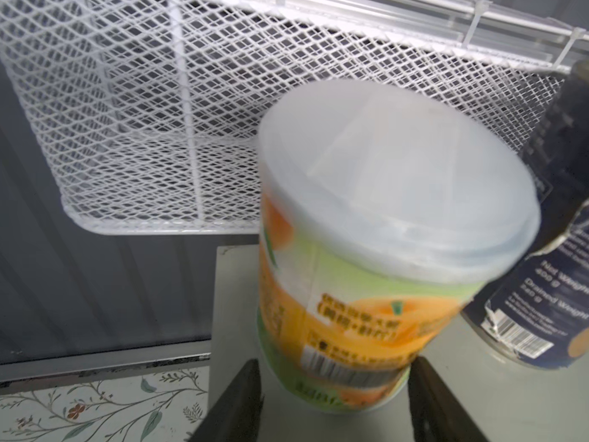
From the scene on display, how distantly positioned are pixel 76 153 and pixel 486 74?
0.603 feet

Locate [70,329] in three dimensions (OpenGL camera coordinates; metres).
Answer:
(-0.297, -0.136, -0.439)

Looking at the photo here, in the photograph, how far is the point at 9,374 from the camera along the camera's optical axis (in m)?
0.445

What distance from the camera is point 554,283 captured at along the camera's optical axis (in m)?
0.095

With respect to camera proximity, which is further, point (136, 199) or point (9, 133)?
point (9, 133)

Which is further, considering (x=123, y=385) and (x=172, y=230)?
(x=123, y=385)

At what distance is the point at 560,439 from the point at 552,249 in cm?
7.5

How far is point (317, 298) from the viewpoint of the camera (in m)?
0.065

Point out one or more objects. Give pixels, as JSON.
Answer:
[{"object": "orange-label can", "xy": [367, 264]}]

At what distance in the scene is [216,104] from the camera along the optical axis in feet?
0.387

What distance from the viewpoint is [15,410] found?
410 mm

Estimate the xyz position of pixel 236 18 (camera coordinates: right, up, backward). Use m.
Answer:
(-0.020, 0.066, -0.101)

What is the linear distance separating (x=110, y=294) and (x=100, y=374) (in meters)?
0.126

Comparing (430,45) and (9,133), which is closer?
(430,45)

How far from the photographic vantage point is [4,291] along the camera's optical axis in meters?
0.374

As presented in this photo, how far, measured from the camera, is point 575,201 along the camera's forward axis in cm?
8.1

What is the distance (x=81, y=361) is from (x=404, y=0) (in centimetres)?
57.1

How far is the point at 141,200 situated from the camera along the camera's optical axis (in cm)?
15.0
